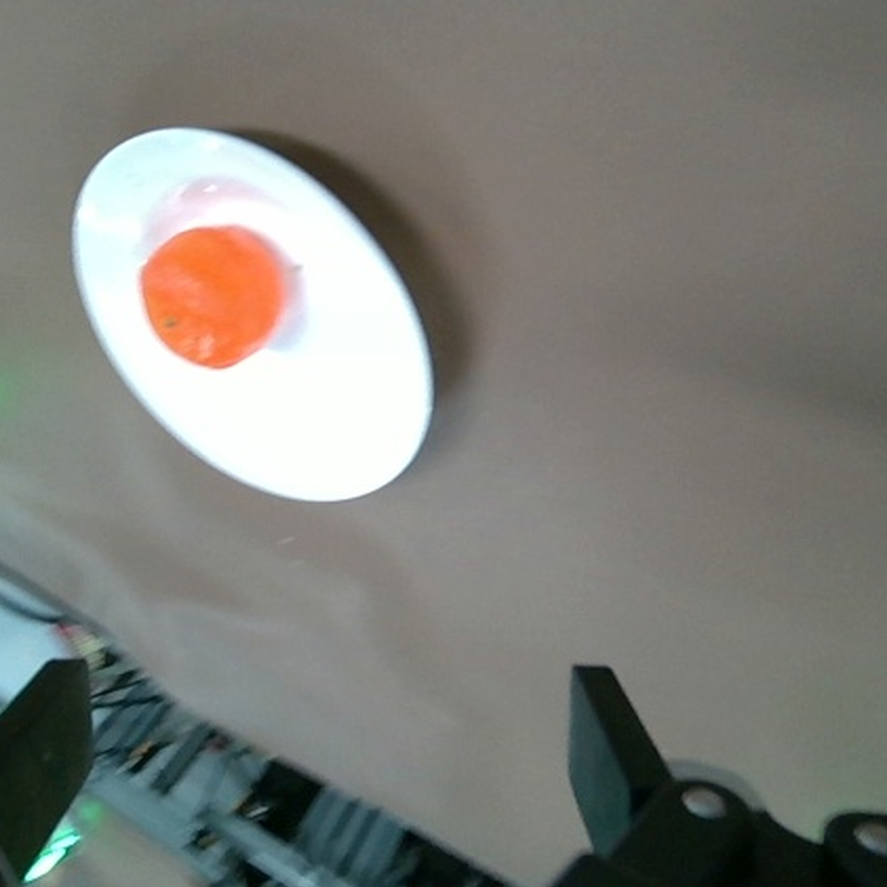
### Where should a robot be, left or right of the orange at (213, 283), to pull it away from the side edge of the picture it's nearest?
right

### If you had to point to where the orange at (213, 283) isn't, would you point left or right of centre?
right

